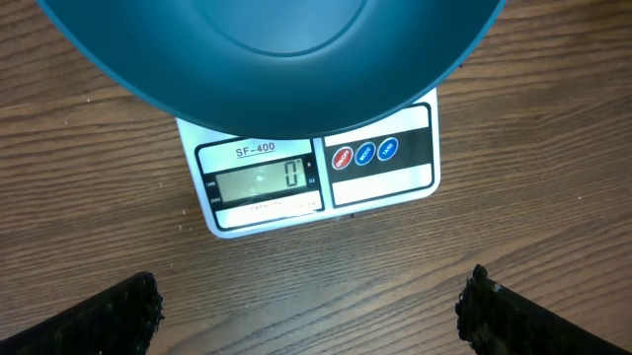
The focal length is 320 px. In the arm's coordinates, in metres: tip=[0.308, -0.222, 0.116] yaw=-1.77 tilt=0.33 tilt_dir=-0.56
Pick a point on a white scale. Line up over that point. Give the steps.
White scale: at (273, 183)
Where the gripper would land: (295, 206)
Error right in the image ≈ -0.013 m
Error up in the image ≈ 0.016 m
Image right, in the arm's axes = (cos(yaw), sin(yaw)) = (cos(-1.77), sin(-1.77)) = (-0.198, -0.980)
Image up, in the arm's axes = (-sin(yaw), cos(yaw)) = (0.980, -0.198)
Move = error right × image right + error up × image up = -0.013 × (-0.198, -0.980) + 0.016 × (0.980, -0.198) = (0.018, 0.010) m
New position = tip + move = (0.308, -0.222) + (0.018, 0.010) = (0.326, -0.212) m
Distance to move = √(0.018² + 0.010²) = 0.021 m
Lined up to begin with (within 0.02 m)? 0.021 ≥ 0.02, so no
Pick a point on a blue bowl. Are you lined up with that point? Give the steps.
Blue bowl: at (279, 69)
Where the gripper would land: (295, 206)
Error right in the image ≈ -0.009 m
Error up in the image ≈ 0.080 m
Image right, in the arm's axes = (cos(yaw), sin(yaw)) = (cos(-1.77), sin(-1.77)) = (-0.198, -0.980)
Image up, in the arm's axes = (-sin(yaw), cos(yaw)) = (0.980, -0.198)
Move = error right × image right + error up × image up = -0.009 × (-0.198, -0.980) + 0.080 × (0.980, -0.198) = (0.080, -0.007) m
New position = tip + move = (0.308, -0.222) + (0.080, -0.007) = (0.388, -0.229) m
Distance to move = √(0.080² + (-0.007)²) = 0.080 m
Lined up (within 0.02 m)? 0.080 ≥ 0.02, so no
